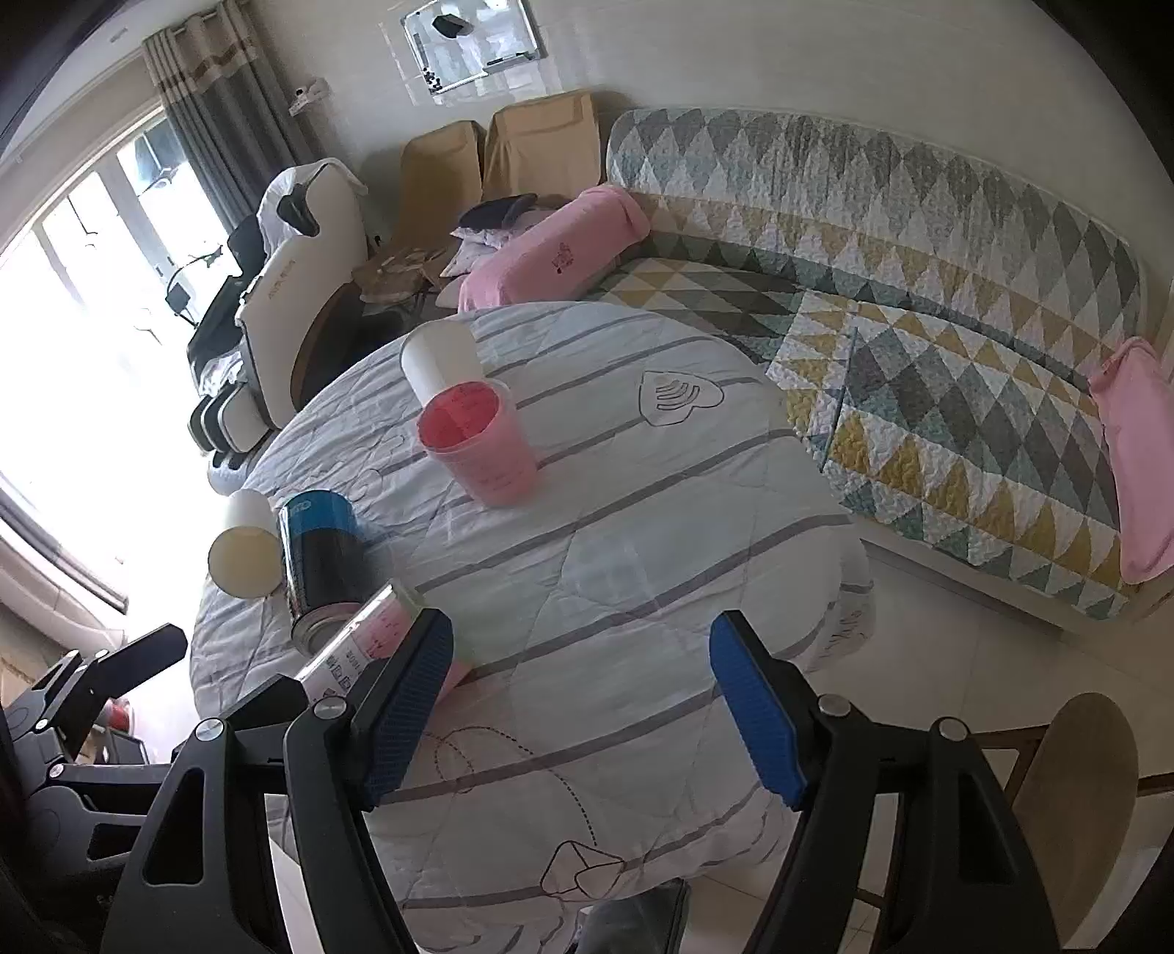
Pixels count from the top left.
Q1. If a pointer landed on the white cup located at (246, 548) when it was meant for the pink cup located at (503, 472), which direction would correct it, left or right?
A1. Right.

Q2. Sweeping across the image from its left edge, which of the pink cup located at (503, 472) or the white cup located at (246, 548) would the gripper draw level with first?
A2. The white cup.

